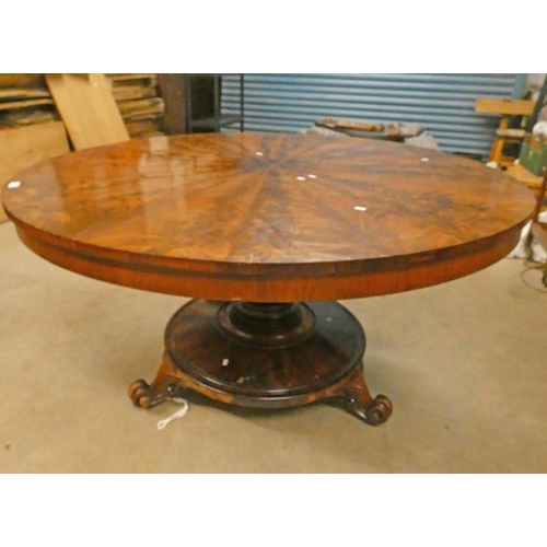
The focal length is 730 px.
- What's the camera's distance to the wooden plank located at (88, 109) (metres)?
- 4.36 m.
